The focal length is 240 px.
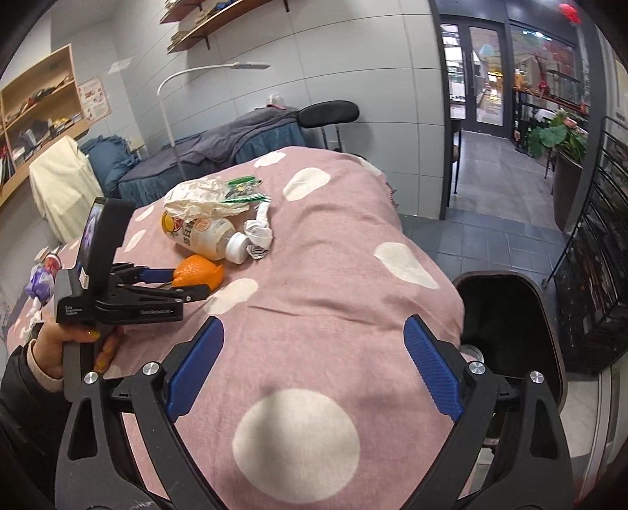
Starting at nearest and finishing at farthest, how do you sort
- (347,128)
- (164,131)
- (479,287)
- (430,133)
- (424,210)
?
(479,287)
(430,133)
(347,128)
(424,210)
(164,131)

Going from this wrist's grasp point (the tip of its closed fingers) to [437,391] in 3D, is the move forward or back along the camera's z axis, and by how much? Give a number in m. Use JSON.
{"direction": "back", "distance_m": 0.056}

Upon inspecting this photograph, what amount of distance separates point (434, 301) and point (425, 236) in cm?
118.7

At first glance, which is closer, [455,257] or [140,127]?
[455,257]

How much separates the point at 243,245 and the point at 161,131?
2566 millimetres

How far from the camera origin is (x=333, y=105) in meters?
1.068

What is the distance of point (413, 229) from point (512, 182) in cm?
160.9

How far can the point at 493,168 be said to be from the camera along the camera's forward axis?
6.627 ft

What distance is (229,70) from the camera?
1.201 meters

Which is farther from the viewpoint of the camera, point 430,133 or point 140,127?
point 140,127

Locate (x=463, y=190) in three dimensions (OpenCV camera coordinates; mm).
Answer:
(1286, -560, 1771)

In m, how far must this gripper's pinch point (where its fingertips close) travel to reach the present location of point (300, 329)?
0.038

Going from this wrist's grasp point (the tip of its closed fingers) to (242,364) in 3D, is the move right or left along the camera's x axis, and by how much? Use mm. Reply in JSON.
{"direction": "left", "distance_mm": 51}

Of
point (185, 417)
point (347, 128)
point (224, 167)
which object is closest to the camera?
point (185, 417)

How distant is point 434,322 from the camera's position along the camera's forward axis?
16.6 centimetres

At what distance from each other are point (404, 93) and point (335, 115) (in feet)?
1.236

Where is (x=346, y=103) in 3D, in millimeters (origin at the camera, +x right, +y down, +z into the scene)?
(157, -768, 1053)

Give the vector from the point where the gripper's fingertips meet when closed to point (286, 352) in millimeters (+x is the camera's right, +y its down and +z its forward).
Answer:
(-20, 27, 20)

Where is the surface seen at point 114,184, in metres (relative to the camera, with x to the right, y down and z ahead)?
(-1.777, -0.623, 1.515)

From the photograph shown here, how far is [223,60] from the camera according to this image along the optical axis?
1.154 metres

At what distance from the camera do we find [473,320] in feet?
1.454

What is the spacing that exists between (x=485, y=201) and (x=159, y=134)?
125.97 inches

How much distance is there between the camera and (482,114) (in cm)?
275.4

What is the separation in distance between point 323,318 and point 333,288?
0.026 meters

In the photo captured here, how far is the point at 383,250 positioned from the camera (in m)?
0.219

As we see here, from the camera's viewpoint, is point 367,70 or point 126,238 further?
point 367,70

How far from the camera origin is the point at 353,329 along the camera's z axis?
15.4 cm
